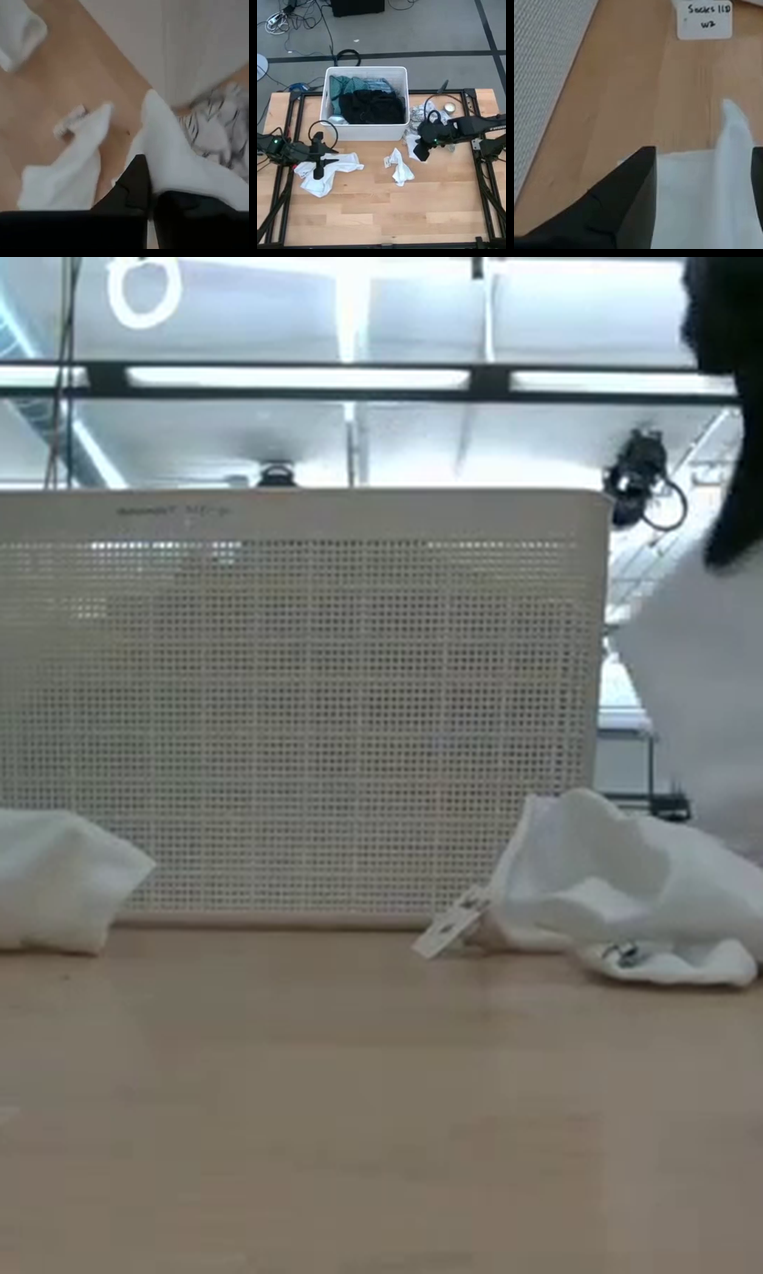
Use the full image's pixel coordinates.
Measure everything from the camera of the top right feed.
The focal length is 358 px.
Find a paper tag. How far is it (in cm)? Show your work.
Position in the image: (706, 19)
Endpoints: (677, 21), (731, 19)
Size in the image = sqrt((731 - 677)^2 + (21 - 19)^2) = 54 px
Real size ≈ 4.8 cm
Depth = focal length * real size / size in the image = 358 * 4.8 / 54 = 31.8 cm
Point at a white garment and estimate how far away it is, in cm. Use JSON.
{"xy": [703, 222], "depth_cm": 20.3}
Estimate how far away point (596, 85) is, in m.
0.284
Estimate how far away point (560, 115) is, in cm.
26.6
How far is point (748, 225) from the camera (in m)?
0.201
